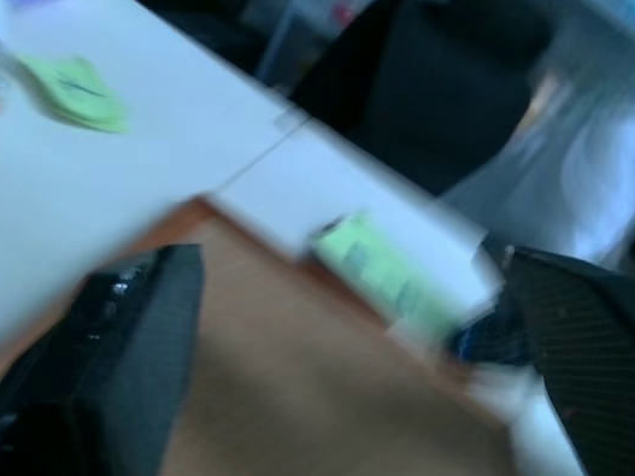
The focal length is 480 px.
the point at column 588, row 276 vs the point at column 411, row 266 closest - The point at column 588, row 276
the point at column 283, row 137/the point at column 582, row 406 closer to camera - The point at column 582, row 406
farther one between the point at column 403, row 423 and the point at column 627, row 360 - The point at column 403, row 423
